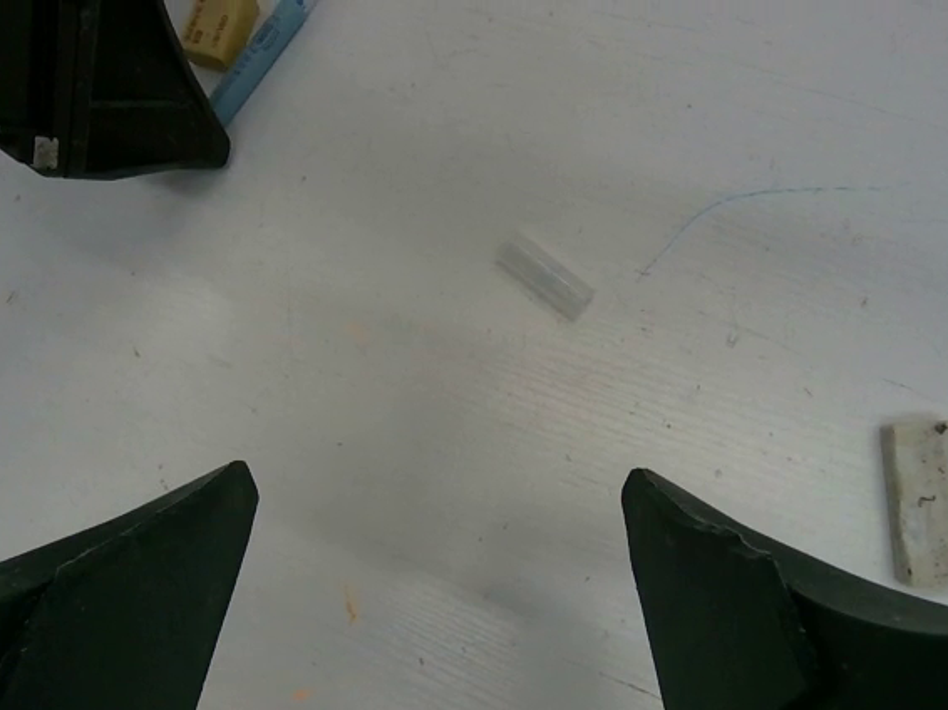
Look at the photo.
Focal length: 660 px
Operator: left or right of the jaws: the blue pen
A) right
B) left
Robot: B)
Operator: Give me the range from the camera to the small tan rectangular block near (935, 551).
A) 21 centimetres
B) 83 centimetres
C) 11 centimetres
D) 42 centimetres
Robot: A)
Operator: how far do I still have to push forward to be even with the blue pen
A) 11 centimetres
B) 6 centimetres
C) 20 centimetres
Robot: C)
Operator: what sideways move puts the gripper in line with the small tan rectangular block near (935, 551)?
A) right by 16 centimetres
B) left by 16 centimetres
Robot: A)
